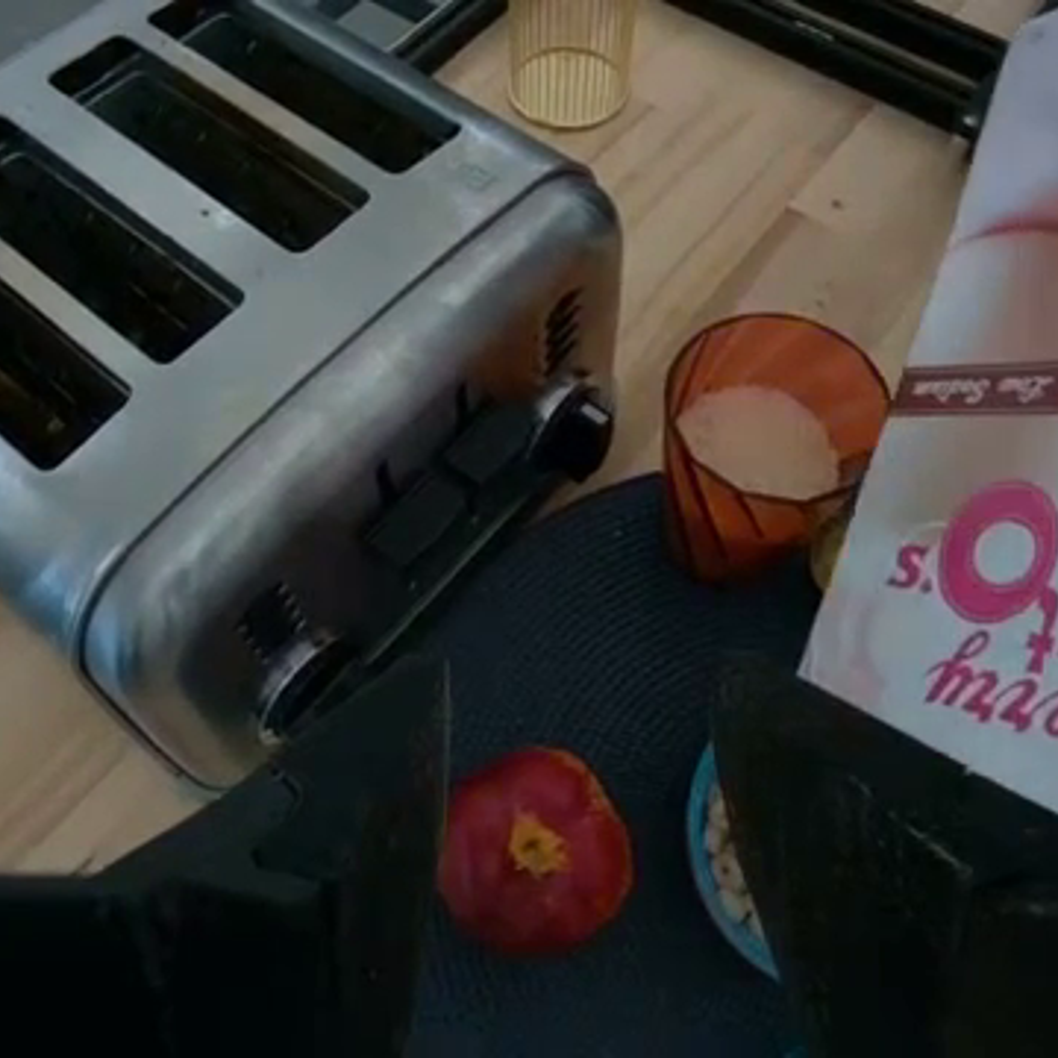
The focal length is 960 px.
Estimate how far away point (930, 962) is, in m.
0.065
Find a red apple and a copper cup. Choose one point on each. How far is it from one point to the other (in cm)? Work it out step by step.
Red apple: at (539, 847), depth ≈ 33.5 cm
Copper cup: at (742, 530), depth ≈ 38.3 cm
Difference across the image ≈ 13.9 cm
Depth difference = 38.3 - 33.5 = 4.8 cm
Total distance = √(difference across the image² + depth difference²) = √(13.9² + 4.8²) = 14.7 cm
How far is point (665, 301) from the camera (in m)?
0.541
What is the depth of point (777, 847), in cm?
8.9
